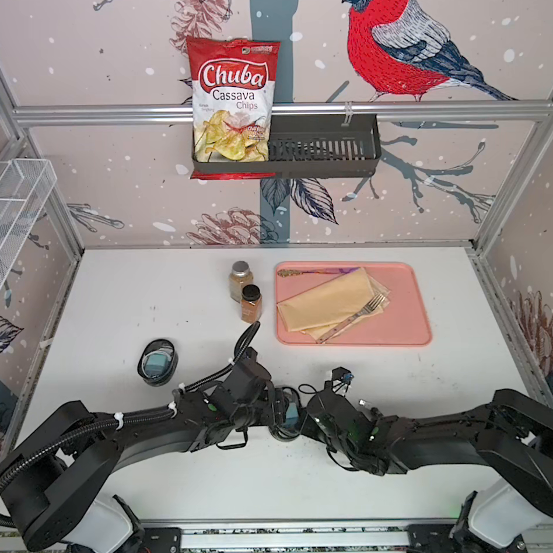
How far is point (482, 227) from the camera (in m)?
1.216
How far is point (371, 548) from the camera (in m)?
0.761
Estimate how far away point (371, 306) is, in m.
1.078
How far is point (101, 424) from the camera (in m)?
0.490
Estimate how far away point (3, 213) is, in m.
0.869
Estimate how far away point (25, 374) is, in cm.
101.9
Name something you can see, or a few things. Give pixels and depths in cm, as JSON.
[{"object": "teal charger plug", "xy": [156, 364], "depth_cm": 95.7}, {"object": "clear pouch black zipper", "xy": [157, 361], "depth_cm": 96.2}, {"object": "Chuba cassava chips bag", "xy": [232, 91], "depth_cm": 83.9}, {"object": "pink tray", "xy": [318, 303], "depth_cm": 109.2}, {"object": "pink handled spoon", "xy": [289, 273], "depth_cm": 116.2}, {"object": "yellow folded napkin", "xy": [320, 303], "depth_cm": 109.2}]
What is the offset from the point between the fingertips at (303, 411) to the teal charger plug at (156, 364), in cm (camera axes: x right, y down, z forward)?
-32.7, -9.0, 4.9
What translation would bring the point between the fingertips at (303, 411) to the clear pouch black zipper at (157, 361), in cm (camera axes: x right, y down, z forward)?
-32.4, -9.6, 5.5
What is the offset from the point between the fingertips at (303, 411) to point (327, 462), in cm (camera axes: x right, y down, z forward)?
4.2, 8.4, -6.1
